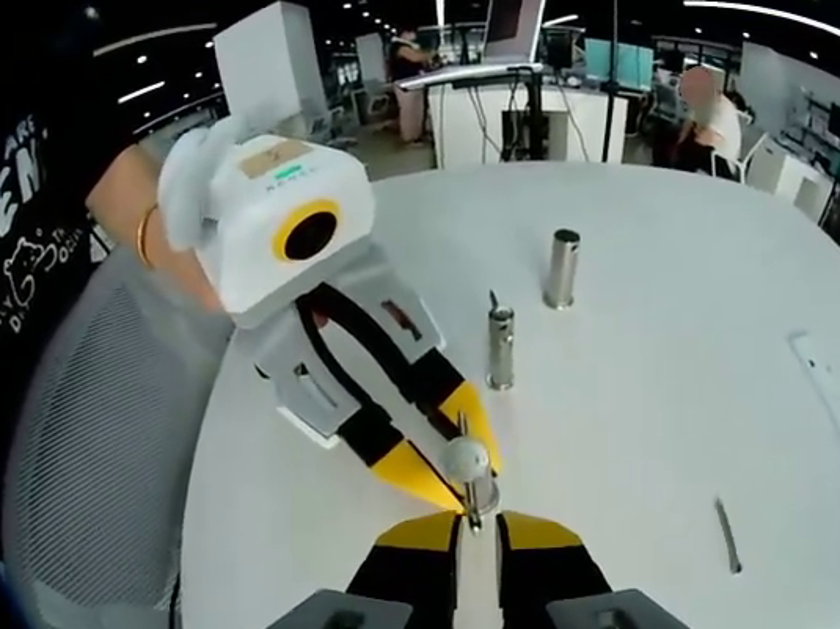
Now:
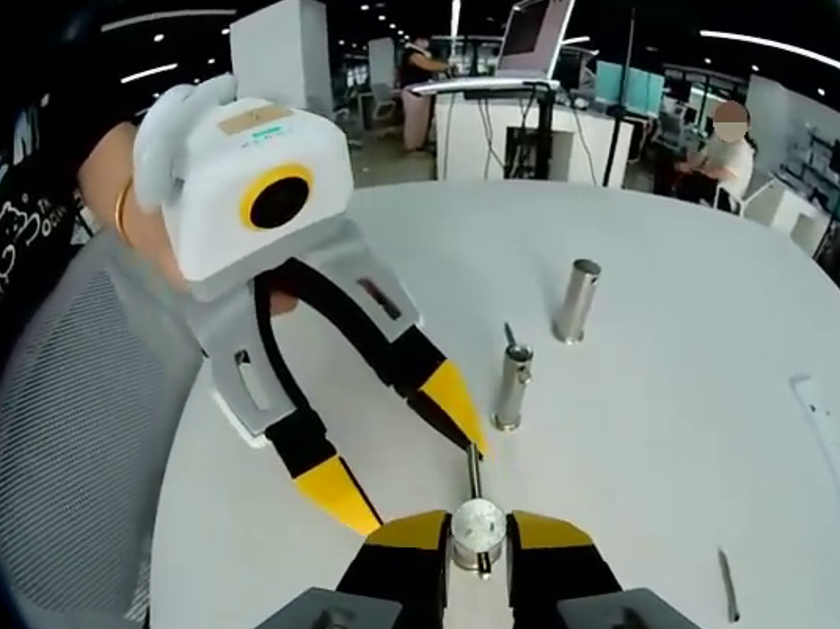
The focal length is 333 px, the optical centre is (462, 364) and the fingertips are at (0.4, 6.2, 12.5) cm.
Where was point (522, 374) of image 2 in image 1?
[504, 332]
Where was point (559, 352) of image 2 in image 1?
[550, 317]
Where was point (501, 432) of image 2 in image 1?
[497, 391]
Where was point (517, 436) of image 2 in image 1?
[512, 395]
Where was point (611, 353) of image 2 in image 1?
[602, 317]
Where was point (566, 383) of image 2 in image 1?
[556, 345]
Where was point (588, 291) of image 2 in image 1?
[571, 258]
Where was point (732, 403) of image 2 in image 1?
[727, 360]
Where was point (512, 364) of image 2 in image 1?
[496, 325]
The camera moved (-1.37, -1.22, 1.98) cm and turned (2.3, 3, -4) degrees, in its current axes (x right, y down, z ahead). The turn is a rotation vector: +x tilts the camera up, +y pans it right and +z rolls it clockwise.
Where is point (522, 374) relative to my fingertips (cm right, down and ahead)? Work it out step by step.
Match in image 1: (504, 332)
Lens distortion: small
With the camera's turn undone = (504, 332) rotated by (-2.3, -3, 4) degrees = (488, 348)
Parallax in x = 488 - 522 = -34 px
Pixels from centre = 488 - 462 = 26 px
Depth = (focal length * move right - pixels from centre * move ahead) / parallax = (333 * (-1.37) - 26 * 1.98) / (-34) = (-456.21 - 51.48) / (-34) = -507.69 / (-34) = 14.9 cm
Right of the camera = (x - centre x) * depth / focal length = (522 - 462) * 14.9 / 333 = 2.7 cm
Down from the camera = (y - centre y) * depth / focal length = (374 - 364) * 14.9 / 333 = 0.4 cm
From the fingertips = (right, down, depth) - fingertips = (2.7, 0.4, 14.9) - (0.4, 6.2, 12.5) = (2.3, -5.8, 2.4) cm
Between the fingers? no
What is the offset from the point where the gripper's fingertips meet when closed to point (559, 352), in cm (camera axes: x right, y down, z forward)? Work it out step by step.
Match in image 1: (550, 317)
Lens distortion: small
With the camera's turn undone = (550, 317) rotated by (-2.3, -3, 4) degrees = (534, 337)
Parallax in x = 534 - 559 = -25 px
Pixels from centre = 534 - 462 = 72 px
Depth = (focal length * move right - pixels from centre * move ahead) / parallax = (333 * (-1.37) - 72 * 1.98) / (-25) = (-456.21 - 142.56) / (-25) = -598.77 / (-25) = 24.0 cm
Right of the camera ≈ 7.2 cm
Down from the camera ≈ -0.9 cm
From the fingertips = (right, down, depth) - fingertips = (7.2, -0.9, 24.0) - (0.4, 6.2, 12.5) = (6.8, -7.1, 11.5) cm
Between the fingers? no
